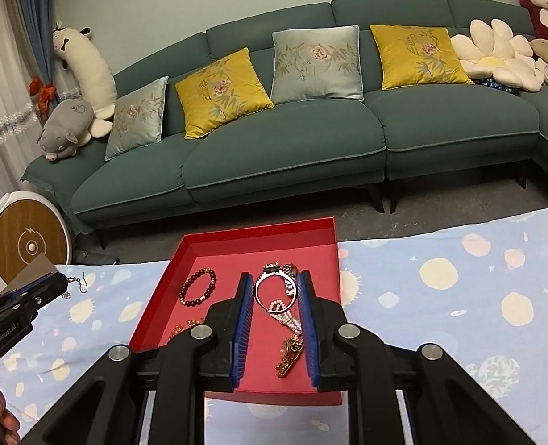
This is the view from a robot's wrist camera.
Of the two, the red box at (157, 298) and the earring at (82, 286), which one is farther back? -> That would be the earring.
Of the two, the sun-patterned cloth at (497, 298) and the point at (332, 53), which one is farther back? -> That would be the point at (332, 53).
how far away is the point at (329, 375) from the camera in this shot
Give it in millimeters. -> It's roughly 67 millimeters from the lens.
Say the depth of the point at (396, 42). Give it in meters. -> I'd say 0.941 meters.
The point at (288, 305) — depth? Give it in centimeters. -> I'd say 32.6 centimeters.
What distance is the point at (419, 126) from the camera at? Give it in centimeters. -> Depth: 74.0 centimeters.
